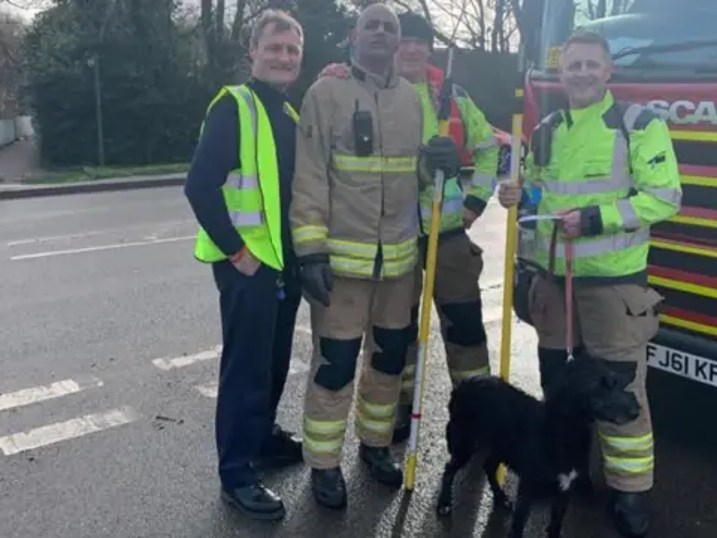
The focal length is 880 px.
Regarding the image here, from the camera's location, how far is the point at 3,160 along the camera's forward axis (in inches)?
1114

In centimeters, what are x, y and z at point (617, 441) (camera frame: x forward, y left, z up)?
(365, -108, -72)

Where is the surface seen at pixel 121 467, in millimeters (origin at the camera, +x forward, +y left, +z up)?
(4171, 1114, -932)

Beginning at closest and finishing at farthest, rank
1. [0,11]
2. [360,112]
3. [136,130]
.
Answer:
[360,112]
[136,130]
[0,11]

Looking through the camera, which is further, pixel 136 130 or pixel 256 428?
pixel 136 130

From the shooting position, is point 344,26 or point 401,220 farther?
point 344,26

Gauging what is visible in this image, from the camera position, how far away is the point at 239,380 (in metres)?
3.67

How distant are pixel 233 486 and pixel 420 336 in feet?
3.41

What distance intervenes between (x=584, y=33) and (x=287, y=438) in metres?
2.31

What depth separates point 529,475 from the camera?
11.0 ft

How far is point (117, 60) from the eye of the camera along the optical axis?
2263 cm

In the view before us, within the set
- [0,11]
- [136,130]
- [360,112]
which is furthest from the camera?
[0,11]

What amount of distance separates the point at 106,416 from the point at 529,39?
3195 mm

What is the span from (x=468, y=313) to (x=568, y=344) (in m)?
0.72

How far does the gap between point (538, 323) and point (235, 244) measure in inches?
56.5

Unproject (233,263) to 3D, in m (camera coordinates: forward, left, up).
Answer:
(3.52, 0.50, 0.02)

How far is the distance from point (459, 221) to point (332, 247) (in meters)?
0.92

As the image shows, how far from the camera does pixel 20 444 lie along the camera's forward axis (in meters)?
4.42

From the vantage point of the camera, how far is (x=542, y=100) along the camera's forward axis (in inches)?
187

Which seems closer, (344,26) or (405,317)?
(405,317)

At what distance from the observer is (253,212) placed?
3.51 meters

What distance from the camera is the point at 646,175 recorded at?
3389 millimetres

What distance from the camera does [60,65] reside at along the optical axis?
22714 millimetres
